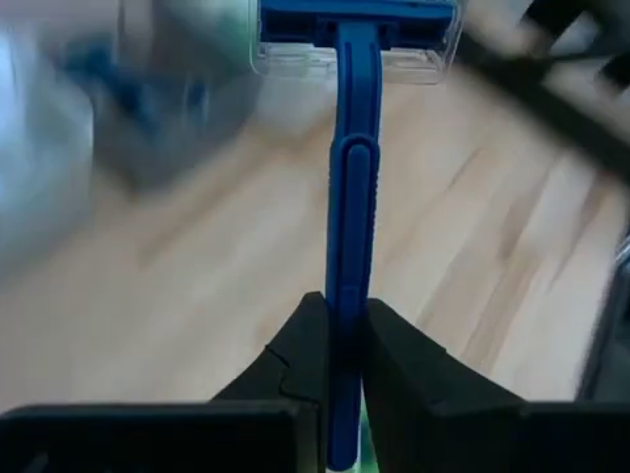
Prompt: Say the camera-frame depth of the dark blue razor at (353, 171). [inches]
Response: Estimated at 3 in.

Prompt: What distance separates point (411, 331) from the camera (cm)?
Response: Around 8 cm.

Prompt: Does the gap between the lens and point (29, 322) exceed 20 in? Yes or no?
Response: no

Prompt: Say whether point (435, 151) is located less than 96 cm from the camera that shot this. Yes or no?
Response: yes

